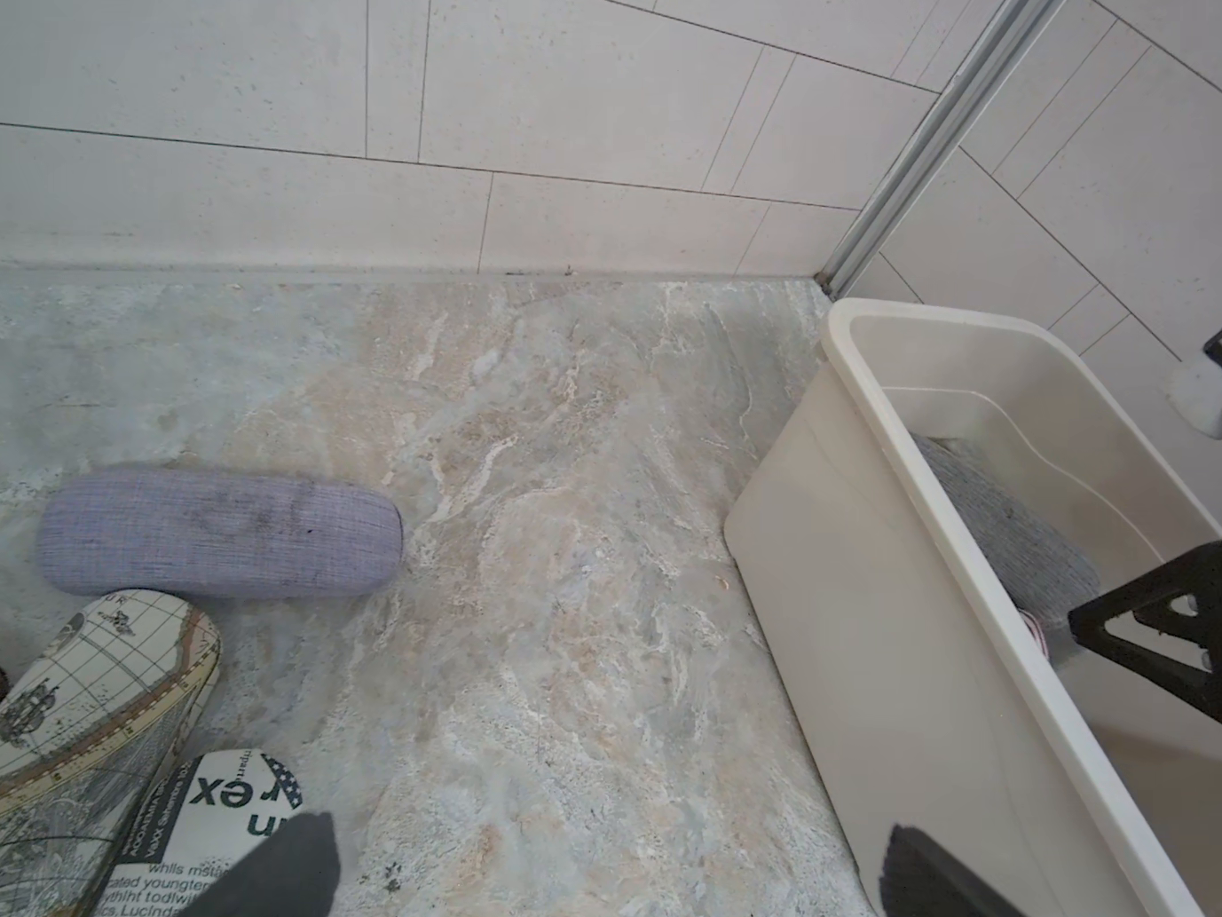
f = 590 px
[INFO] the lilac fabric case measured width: 0.06 m.
